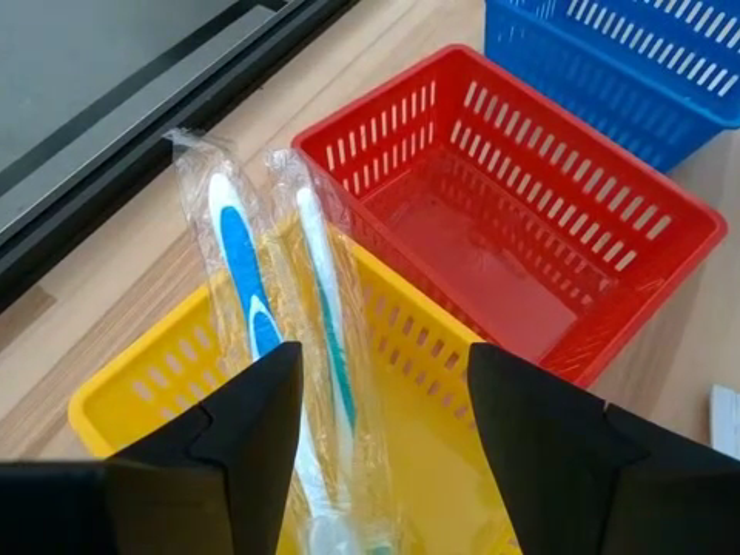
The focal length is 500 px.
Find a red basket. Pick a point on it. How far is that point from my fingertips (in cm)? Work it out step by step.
Where the fingertips would meet: at (389, 369), depth ≈ 11.0 cm
Red basket: at (543, 233), depth ≈ 26.4 cm
Ahead = object depth − fingertip depth = 26.4 − 11.0 = 15.4 cm
Right of the fingertips ≈ 9.6 cm
Down from the fingertips ≈ -4.5 cm
Total distance = √(ahead² + right² + down²) = √(15.4² + 9.6² + (-4.5)²) = 18.7 cm
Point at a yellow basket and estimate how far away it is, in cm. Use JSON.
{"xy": [162, 375], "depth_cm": 18.6}
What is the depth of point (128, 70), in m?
1.615
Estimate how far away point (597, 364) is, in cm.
17.1
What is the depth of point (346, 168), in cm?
24.8
